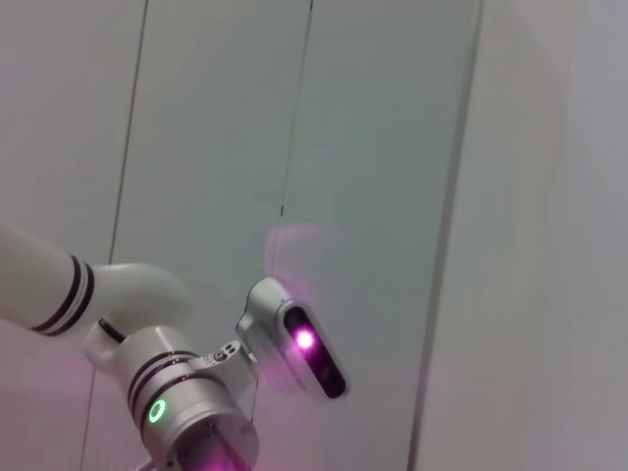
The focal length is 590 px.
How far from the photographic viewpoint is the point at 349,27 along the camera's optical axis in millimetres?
1083

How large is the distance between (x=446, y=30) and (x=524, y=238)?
481 millimetres

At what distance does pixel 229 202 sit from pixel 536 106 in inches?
20.62

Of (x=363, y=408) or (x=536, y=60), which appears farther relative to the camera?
(x=363, y=408)

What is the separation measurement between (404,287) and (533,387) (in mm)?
389

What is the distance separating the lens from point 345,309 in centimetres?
114.1

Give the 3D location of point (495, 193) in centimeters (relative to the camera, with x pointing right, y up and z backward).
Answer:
(28.6, 7.1, -97.9)

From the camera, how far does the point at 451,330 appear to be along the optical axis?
1.09m

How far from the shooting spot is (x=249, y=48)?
102.7 centimetres

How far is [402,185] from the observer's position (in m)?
1.15

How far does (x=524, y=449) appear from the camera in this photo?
82.6cm

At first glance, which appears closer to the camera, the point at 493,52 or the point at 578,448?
the point at 578,448

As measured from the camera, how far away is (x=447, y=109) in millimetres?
1159

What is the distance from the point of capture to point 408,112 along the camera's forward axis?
1.14 meters

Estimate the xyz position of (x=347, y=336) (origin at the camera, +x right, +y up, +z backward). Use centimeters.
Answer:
(5.3, -19.1, -114.8)

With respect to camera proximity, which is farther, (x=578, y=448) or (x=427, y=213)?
(x=427, y=213)

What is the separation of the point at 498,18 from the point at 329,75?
12.01 inches

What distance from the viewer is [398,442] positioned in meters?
1.20

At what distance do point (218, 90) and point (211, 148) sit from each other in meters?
0.10

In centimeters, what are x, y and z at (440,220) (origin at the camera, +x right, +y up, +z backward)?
(23.7, 3.4, -117.9)

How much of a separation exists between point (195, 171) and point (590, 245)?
631 millimetres
